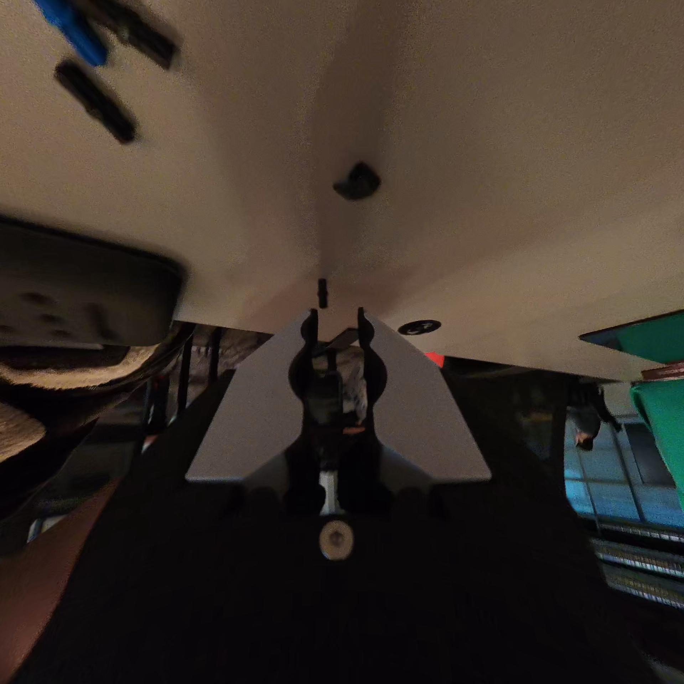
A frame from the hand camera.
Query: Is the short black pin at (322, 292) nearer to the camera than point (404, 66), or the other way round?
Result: point (404, 66)
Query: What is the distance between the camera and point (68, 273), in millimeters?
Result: around 111 millimeters
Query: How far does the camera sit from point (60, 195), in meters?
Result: around 0.096 meters
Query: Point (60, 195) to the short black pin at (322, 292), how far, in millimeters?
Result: around 109 millimeters
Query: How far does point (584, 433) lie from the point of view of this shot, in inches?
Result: around 138.5 inches
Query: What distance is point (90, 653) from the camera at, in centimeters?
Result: around 3.8 centimeters
